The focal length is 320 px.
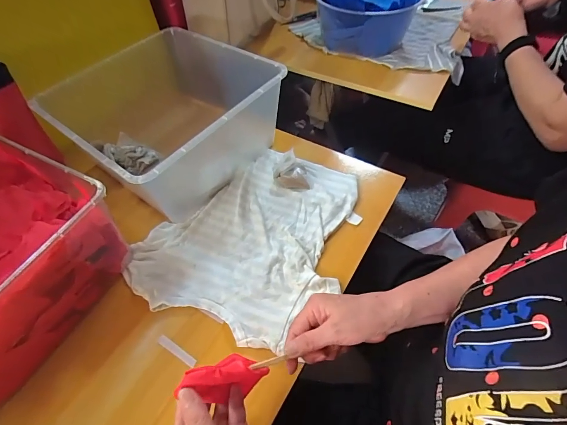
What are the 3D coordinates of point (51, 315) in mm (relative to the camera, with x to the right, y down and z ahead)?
(-278, 123, 379)

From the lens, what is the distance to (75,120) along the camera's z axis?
0.568 m

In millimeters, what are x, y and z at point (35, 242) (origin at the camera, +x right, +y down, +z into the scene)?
(-310, 38, 397)

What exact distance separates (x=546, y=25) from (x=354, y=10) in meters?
0.410

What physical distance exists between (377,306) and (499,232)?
2.905 feet

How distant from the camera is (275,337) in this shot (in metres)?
0.395

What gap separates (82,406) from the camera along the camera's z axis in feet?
1.218

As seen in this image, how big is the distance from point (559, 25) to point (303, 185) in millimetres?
642

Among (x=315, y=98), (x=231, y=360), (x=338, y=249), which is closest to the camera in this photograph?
(x=231, y=360)

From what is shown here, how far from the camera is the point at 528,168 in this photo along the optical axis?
0.611m

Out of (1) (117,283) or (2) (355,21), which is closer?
(1) (117,283)

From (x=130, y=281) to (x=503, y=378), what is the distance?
0.437 m

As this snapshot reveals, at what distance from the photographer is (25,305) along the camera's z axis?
1.119 ft

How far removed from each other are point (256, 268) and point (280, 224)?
0.275ft

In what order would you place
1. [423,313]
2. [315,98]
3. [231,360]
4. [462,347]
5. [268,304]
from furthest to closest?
1. [315,98]
2. [268,304]
3. [423,313]
4. [231,360]
5. [462,347]

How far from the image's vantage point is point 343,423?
1.299 feet

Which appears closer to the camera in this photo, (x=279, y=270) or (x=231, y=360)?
(x=231, y=360)

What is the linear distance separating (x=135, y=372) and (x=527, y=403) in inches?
15.49

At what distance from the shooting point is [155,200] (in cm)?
47.5

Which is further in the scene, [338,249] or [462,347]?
[338,249]

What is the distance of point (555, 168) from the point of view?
23.24 inches

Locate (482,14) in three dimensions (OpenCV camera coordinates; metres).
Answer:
(0.398, -0.396, 0.635)

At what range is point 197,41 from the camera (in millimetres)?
597
